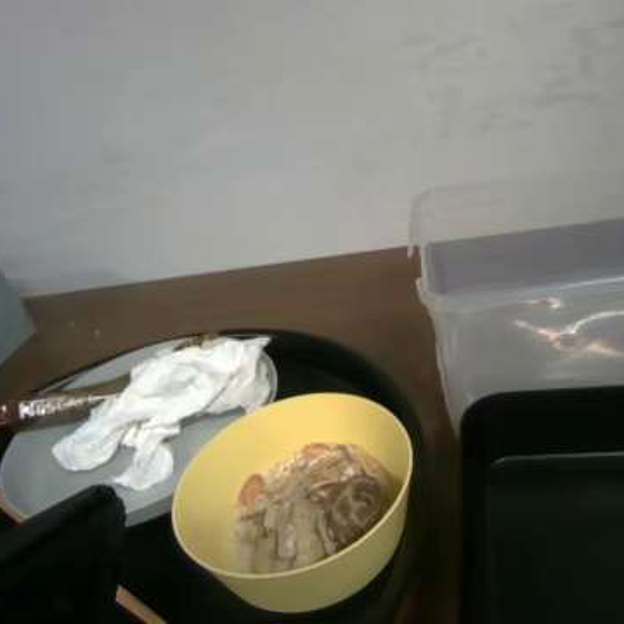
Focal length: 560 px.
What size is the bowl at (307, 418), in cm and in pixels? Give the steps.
Actual size ≈ 11.8 cm
Edge pixels: (229, 586), (375, 403)
Apparent size = √((375 - 229)² + (586 - 403)²) = 234 px
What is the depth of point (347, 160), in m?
0.587
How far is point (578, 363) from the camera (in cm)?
30.5
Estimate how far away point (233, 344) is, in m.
0.402
